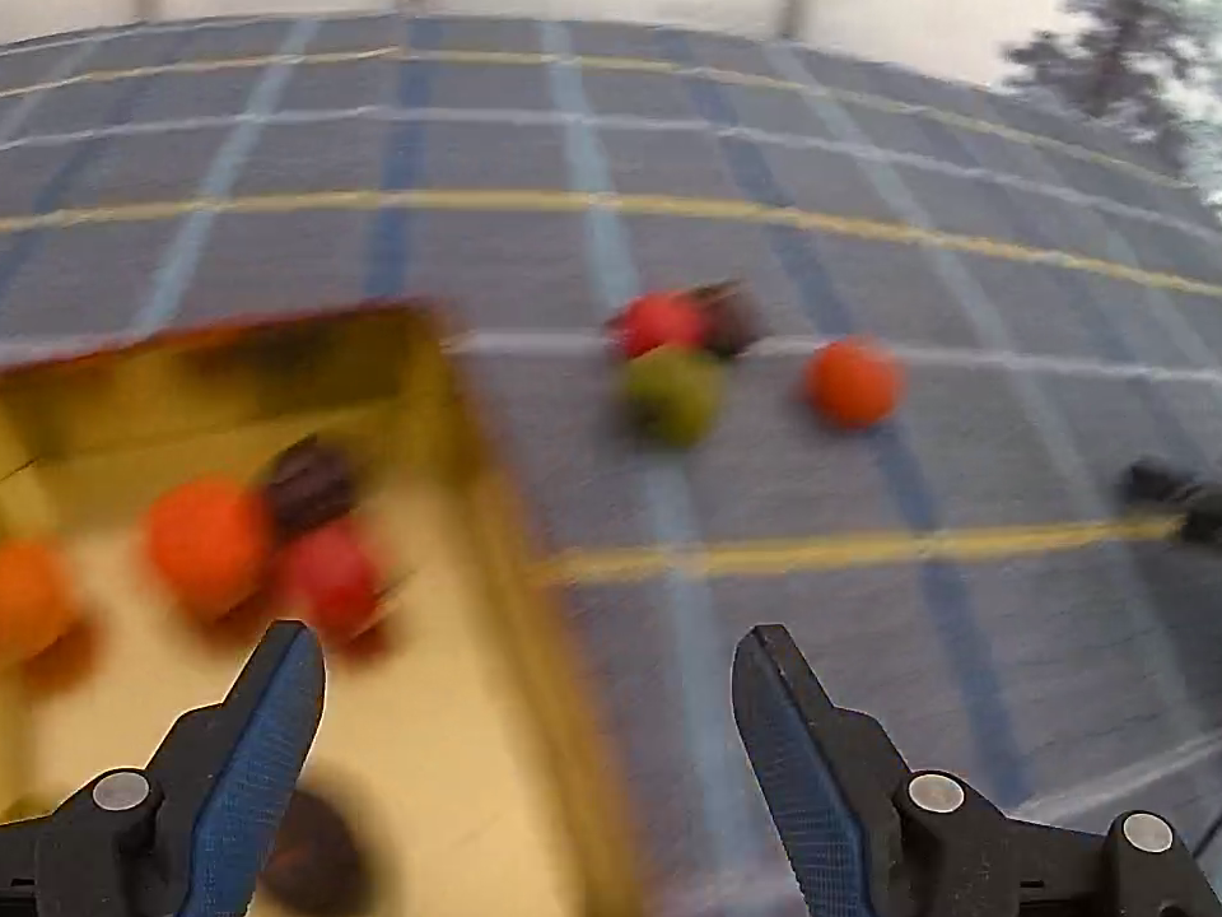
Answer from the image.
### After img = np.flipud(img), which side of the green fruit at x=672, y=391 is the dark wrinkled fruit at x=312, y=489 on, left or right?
Left

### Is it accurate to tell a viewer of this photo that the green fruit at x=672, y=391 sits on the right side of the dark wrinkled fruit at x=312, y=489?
Yes

